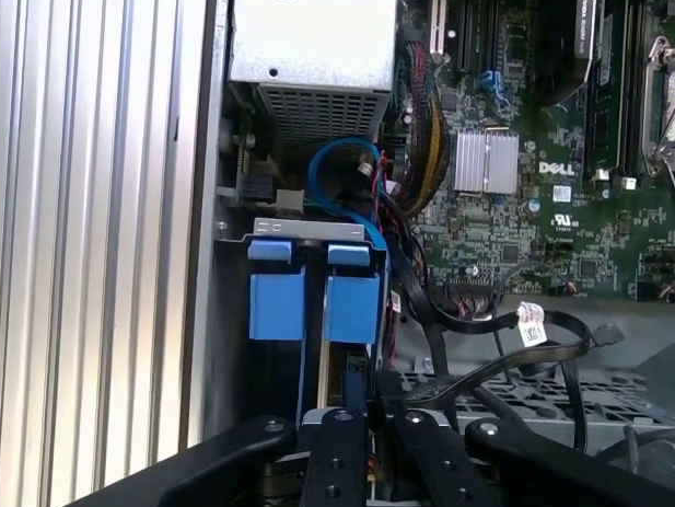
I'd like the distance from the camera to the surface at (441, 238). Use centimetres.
Its depth is about 30.9 centimetres.

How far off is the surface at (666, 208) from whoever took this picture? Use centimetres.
31.3 centimetres or so.

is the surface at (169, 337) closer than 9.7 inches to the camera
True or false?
false

